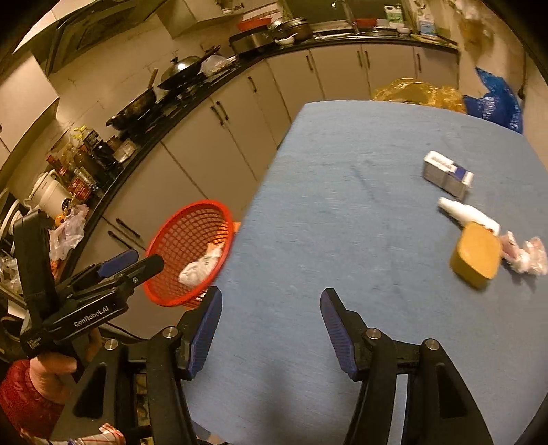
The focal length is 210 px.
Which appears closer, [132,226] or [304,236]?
[304,236]

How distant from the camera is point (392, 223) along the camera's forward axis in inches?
9.55

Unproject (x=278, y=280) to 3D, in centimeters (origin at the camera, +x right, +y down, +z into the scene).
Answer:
(0.5, 7.0, 24.9)

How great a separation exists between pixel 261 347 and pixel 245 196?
3.964ft

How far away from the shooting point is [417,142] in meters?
0.308

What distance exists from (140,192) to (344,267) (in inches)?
31.18

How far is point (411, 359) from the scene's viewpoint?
0.191 ft

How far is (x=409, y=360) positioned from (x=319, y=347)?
149mm

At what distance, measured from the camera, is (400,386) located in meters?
0.131

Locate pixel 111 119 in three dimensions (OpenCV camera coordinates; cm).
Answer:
(-76.8, -50.8, 69.2)

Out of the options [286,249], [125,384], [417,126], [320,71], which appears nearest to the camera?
[125,384]

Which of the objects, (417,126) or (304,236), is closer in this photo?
(304,236)

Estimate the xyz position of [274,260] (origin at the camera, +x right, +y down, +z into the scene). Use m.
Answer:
(0.000, 0.049, 0.267)

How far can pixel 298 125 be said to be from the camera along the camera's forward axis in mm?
451

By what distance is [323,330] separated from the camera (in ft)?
0.645

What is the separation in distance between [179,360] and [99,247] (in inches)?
30.77

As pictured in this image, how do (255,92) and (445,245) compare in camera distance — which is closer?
(445,245)

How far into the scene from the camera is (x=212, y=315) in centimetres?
9.5

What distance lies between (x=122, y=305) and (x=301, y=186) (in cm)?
28.9

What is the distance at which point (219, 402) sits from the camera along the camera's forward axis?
172 mm

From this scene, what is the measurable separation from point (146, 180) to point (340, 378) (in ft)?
2.866

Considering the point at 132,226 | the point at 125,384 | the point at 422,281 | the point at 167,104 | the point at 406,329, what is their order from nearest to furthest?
the point at 125,384 → the point at 406,329 → the point at 422,281 → the point at 132,226 → the point at 167,104

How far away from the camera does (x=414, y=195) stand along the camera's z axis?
253mm
